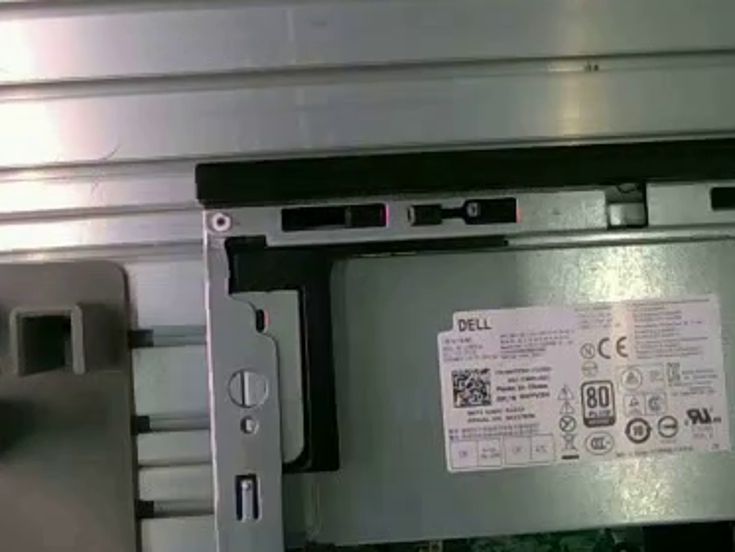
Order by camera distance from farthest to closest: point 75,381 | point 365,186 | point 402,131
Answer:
point 402,131
point 75,381
point 365,186

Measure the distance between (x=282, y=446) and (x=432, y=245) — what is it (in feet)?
0.211

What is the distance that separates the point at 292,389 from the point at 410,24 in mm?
236

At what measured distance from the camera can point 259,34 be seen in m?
0.365

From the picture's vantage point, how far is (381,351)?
0.208m

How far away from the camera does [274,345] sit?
0.192 metres

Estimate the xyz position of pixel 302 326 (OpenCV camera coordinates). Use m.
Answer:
(-0.017, 0.013, 0.195)

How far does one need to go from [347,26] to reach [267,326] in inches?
8.69

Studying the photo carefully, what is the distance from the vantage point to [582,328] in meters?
0.215

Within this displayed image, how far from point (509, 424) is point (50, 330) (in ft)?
0.683

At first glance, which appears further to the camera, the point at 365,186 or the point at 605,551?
the point at 605,551

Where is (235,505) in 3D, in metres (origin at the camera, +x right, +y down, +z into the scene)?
(-0.032, 0.056, 0.189)

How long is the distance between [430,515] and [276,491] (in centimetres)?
4.4

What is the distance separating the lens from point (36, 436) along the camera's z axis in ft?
1.129

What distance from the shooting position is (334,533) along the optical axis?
0.207 m

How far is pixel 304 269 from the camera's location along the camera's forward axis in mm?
196

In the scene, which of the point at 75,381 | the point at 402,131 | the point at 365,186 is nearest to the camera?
the point at 365,186

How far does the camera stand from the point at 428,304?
0.688ft

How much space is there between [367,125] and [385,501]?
0.208m

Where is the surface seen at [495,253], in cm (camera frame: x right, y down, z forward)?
(3.4, -0.6, 21.2)

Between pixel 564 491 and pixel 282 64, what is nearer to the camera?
pixel 564 491

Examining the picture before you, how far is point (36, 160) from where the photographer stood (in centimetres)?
35.3
